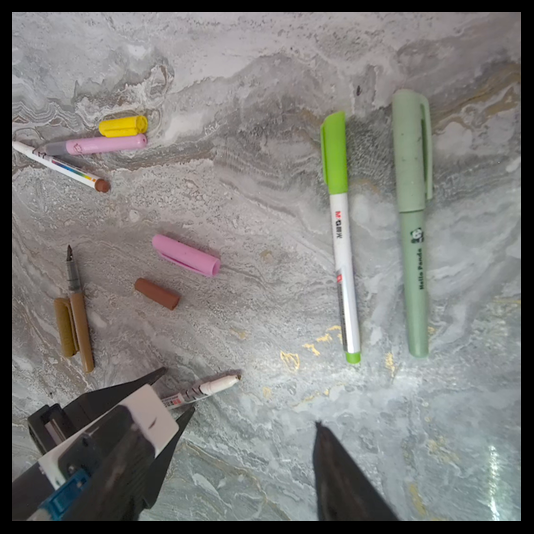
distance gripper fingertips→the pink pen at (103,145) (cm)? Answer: 23.6cm in a straight line.
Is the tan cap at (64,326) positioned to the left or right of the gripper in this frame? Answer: That's left.
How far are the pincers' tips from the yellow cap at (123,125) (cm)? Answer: That's about 22.5cm.
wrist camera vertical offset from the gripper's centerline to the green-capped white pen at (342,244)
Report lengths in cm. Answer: You need 1.2cm up.
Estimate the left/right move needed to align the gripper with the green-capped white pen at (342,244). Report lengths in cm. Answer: I'd say 7.1cm to the right.
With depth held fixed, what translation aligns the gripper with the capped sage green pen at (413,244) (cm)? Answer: The offset is 10.3cm to the right and 1.9cm up.
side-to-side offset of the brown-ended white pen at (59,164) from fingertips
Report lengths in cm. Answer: Around 14.6cm to the left.
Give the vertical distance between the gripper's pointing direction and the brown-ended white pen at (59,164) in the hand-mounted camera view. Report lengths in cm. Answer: Estimate: 3.4cm up.
